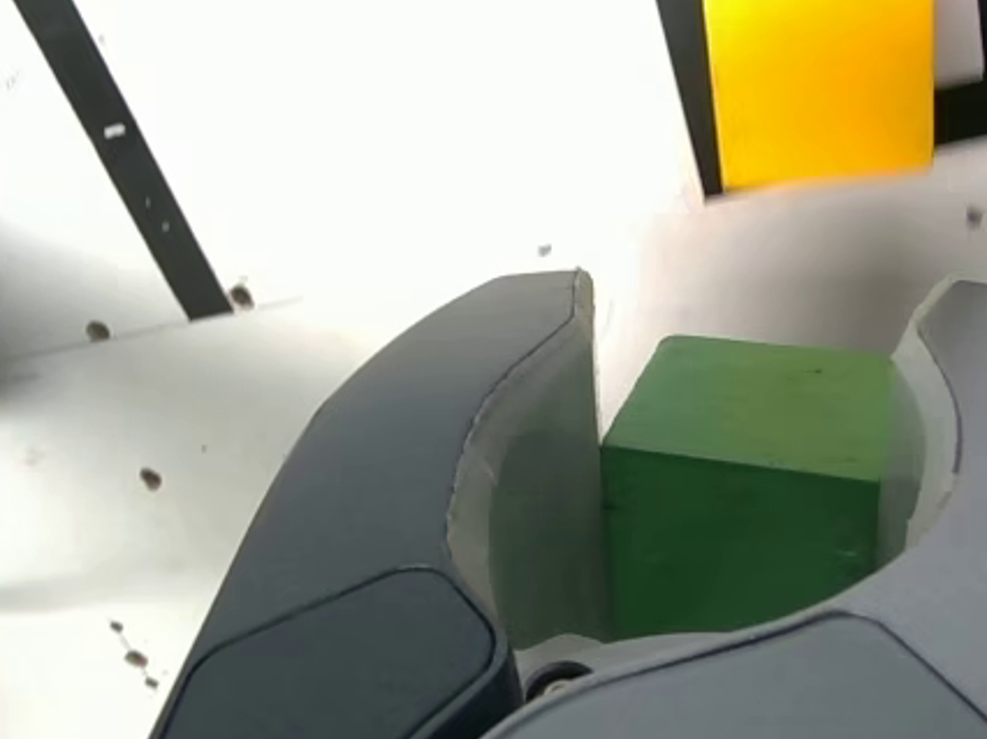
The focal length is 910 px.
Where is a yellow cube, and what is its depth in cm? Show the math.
Pixel: (819, 31)
Opposite edges: (713, 72), (932, 50)
Apparent span = sqrt((932 - 713)^2 + (72 - 50)^2) = 220 px
Actual span: about 3.9 cm
Distance from the camera = focal length * actual span / apparent span = 910 * 3.9 / 220 = 16.1 cm
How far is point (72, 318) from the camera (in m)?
0.332
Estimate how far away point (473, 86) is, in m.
0.263
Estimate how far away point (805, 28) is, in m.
0.164
